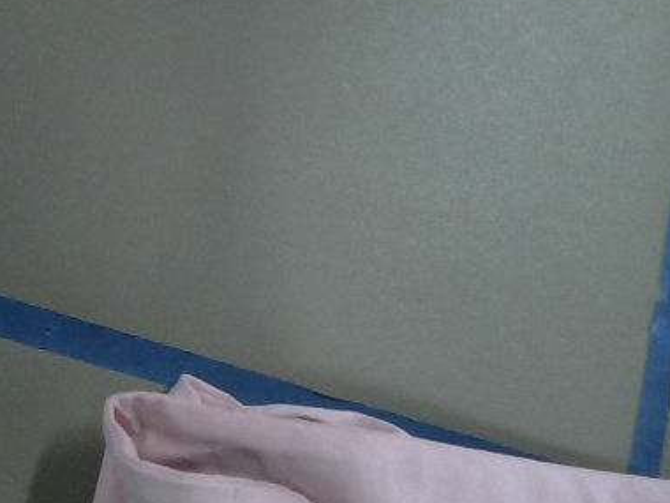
In this image, the depth of pixel (510,270) is roughly 9.3 inches.
Measured point to point, pixel (348,48) and pixel (275,316) are 3.1 inches apart.
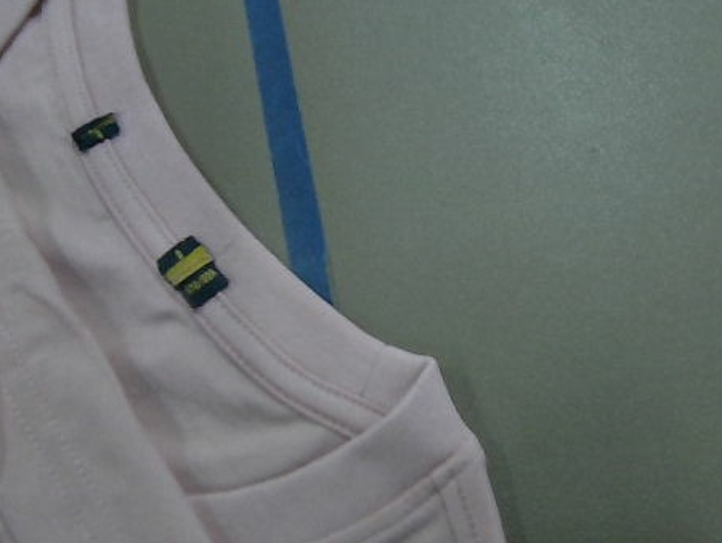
In this image, the depth of pixel (236,95) is roughly 8.2 inches.
Measured point to point, pixel (0,158) and pixel (236,95) are 2.6 inches apart.
